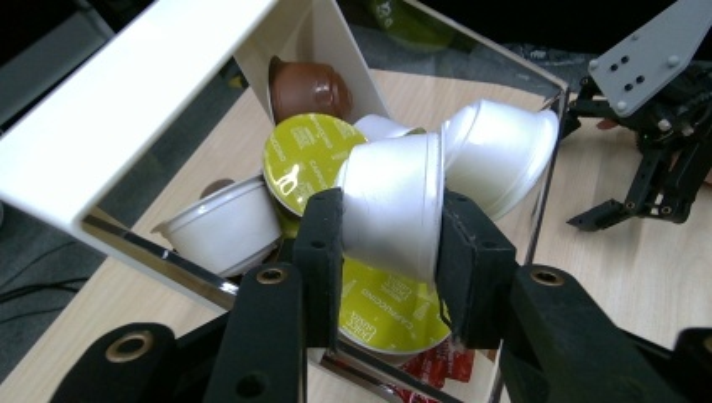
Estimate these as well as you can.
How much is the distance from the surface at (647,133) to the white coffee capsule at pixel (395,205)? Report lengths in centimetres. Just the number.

27.2

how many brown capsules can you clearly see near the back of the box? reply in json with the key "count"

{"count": 1}

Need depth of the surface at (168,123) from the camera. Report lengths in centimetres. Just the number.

11.0

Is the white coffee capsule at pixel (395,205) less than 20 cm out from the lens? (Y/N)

Y

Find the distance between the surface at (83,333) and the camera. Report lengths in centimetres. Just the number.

37.2

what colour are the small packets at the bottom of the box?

red

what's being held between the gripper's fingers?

a white capsule

